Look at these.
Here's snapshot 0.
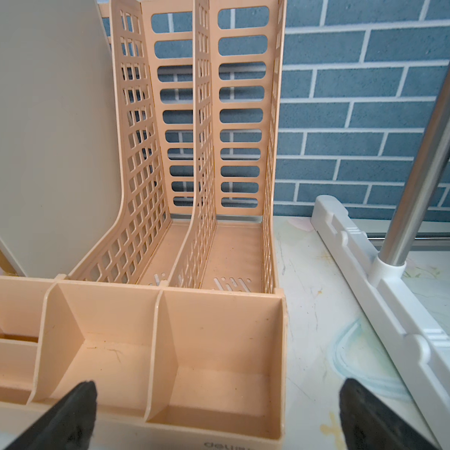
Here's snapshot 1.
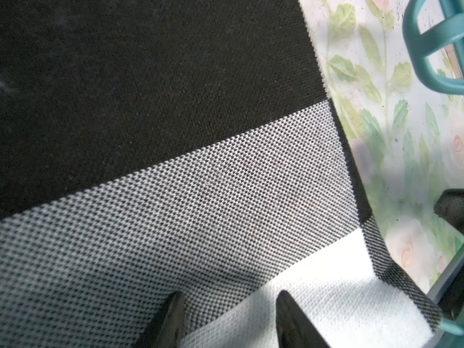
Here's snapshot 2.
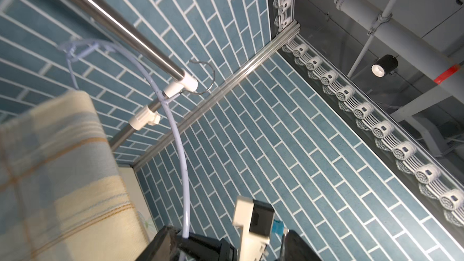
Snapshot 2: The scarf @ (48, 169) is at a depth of 221 mm.
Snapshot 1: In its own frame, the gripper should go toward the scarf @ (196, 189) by 14 mm to the left and 46 mm up.
